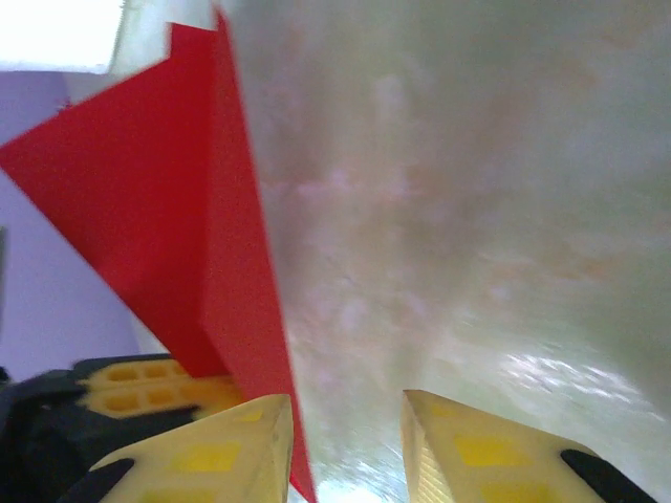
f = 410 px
Which sits further from the lens, the point at 366,176 or the point at 577,250?
Answer: point at 366,176
Which sits further from the lens, the point at 628,52 or the red paper at 136,210?
Answer: red paper at 136,210
Which sits further from the lens, the point at 362,329 or the point at 35,171?
Answer: point at 362,329
Which sits further from the lens, the point at 615,80 or the point at 393,184?
Answer: point at 393,184
